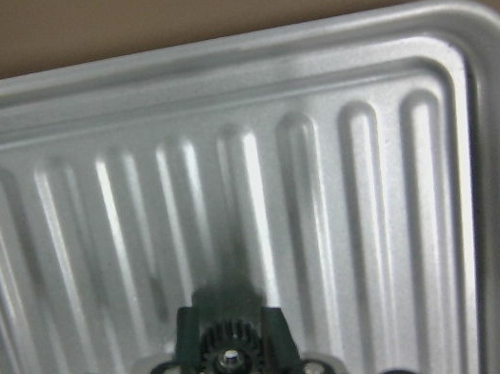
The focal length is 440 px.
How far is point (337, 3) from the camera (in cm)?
14.0
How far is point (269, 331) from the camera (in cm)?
13.5
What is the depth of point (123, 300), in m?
0.159
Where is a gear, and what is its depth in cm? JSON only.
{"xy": [231, 356], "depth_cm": 14.0}
